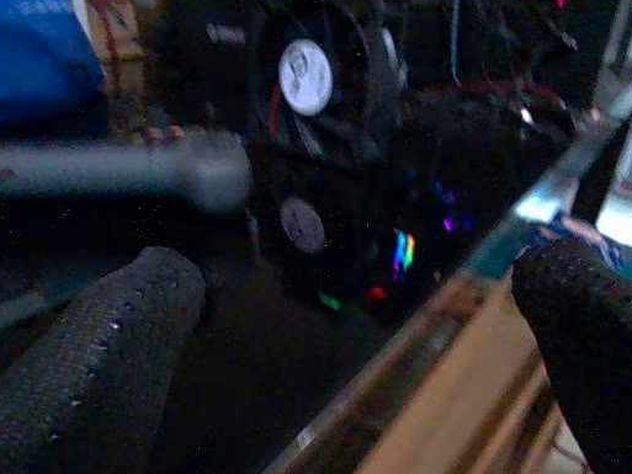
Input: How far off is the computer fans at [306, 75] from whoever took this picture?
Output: Around 38.2 cm.
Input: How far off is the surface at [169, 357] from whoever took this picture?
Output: Around 8.4 cm.
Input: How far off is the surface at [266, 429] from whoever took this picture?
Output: Around 17.5 cm.
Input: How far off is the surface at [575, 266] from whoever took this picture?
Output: Around 8.5 cm.
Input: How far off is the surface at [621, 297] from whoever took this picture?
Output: Around 7.4 cm.
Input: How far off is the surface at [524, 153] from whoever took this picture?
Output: Around 43.4 cm.
